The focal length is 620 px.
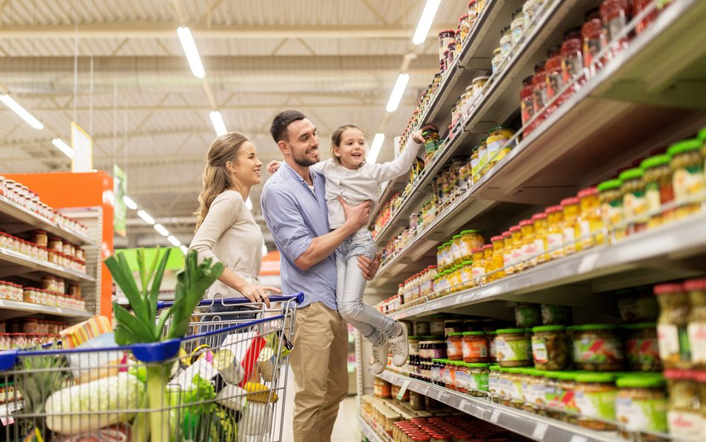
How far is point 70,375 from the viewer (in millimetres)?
1835

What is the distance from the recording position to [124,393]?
158 cm

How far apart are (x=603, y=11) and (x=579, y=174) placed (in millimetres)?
892

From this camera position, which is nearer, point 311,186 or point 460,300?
point 460,300

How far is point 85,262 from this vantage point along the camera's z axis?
6.43 m

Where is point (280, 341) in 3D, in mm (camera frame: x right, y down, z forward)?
(-250, 416, 2129)

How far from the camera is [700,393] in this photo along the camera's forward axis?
1192 mm

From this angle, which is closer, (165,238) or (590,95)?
(590,95)

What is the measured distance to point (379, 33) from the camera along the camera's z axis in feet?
30.3

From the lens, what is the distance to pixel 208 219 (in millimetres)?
2756

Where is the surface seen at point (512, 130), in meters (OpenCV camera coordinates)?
(0.58, -0.32, 2.23)

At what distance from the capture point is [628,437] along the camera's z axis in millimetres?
1344

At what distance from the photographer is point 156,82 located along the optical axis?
10.2m

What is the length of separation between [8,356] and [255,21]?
8.86 metres

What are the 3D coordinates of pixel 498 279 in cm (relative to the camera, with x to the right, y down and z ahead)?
(48, 19, 202)

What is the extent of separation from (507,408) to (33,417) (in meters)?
1.40

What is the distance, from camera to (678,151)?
121 centimetres

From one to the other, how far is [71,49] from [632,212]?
37.2 feet

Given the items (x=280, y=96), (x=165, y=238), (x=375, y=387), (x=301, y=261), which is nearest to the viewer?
(x=301, y=261)

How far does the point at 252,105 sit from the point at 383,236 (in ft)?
25.7

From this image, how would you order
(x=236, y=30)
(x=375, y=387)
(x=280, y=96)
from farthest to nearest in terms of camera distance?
(x=280, y=96)
(x=236, y=30)
(x=375, y=387)

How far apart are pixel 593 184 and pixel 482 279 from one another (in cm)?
55

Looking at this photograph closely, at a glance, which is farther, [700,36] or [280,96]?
[280,96]
